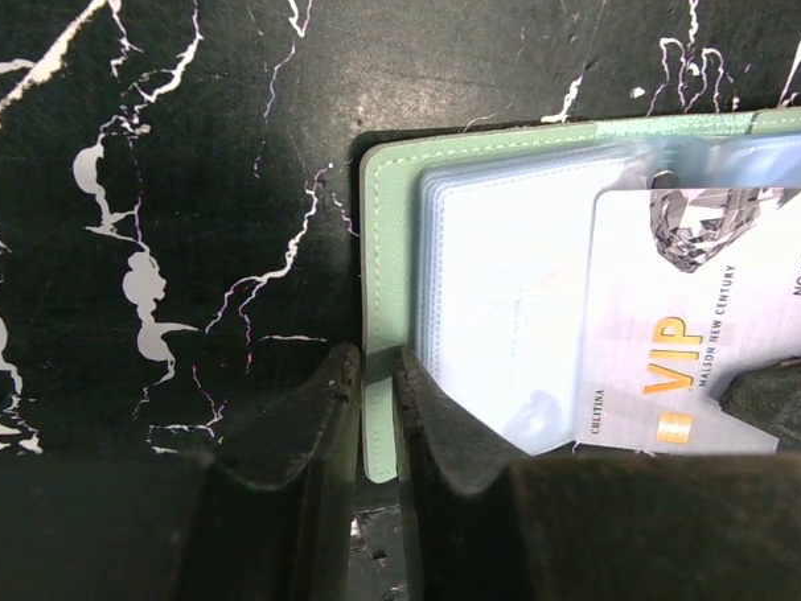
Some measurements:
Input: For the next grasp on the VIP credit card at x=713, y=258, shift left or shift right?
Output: Right.
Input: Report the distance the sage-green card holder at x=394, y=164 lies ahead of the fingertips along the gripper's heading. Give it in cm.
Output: 1.6 centimetres.
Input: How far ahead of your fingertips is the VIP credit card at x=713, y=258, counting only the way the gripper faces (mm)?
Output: 12 millimetres.
